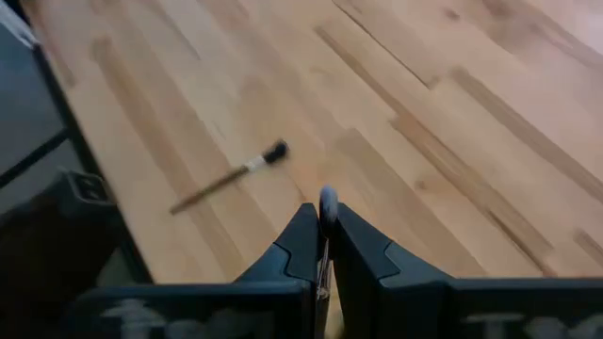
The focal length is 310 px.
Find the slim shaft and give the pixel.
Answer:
[323,268]

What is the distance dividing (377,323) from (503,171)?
0.29 meters

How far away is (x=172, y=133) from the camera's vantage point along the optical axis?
0.38 m

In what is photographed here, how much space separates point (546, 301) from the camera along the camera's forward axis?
35 mm

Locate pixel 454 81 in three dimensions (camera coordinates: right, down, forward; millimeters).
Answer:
(166, -92, 327)

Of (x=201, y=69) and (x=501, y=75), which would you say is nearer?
(x=501, y=75)

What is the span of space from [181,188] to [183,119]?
8.9 centimetres

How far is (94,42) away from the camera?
1.486 feet

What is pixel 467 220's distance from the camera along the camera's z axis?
288mm

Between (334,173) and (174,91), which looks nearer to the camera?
(334,173)

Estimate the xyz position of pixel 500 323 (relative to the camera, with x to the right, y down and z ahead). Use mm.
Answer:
(24, 18, 36)

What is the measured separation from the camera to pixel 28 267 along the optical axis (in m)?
0.36

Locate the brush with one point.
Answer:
(327,201)

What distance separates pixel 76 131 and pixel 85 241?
0.511 feet

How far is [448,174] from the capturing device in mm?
303

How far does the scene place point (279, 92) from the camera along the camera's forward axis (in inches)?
14.42

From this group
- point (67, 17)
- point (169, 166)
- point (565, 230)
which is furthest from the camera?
point (67, 17)

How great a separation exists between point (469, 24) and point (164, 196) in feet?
1.31

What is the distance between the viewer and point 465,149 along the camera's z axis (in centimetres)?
30.6
